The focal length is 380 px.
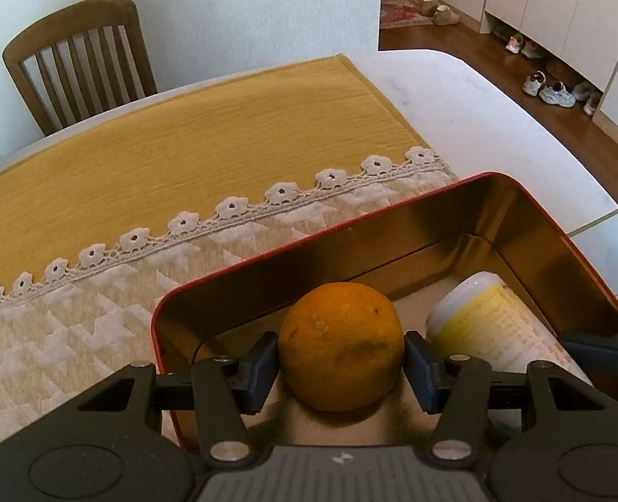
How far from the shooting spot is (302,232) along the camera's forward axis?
23.1 centimetres

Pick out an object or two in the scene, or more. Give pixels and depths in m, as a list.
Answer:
- tin (537, 216): 0.157 m

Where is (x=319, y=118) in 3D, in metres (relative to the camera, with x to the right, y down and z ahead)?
(0.007, -0.107, 0.294)

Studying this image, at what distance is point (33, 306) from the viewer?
0.698ft

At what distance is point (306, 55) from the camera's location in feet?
3.428

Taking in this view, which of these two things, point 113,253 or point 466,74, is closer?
point 113,253

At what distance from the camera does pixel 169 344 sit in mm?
141

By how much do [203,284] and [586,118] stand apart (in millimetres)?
2066

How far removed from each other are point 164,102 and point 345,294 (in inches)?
11.37

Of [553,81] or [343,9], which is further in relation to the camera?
[553,81]

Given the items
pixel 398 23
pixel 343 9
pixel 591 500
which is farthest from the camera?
pixel 398 23

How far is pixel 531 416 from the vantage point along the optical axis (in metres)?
0.068

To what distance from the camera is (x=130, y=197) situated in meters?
0.259

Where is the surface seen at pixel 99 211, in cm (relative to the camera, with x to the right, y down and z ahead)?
(-15.9, -2.9, 25.4)

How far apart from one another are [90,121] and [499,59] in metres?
2.206

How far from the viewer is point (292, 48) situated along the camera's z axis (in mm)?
1009

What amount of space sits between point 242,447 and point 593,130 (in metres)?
2.036

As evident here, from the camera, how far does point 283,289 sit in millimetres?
170
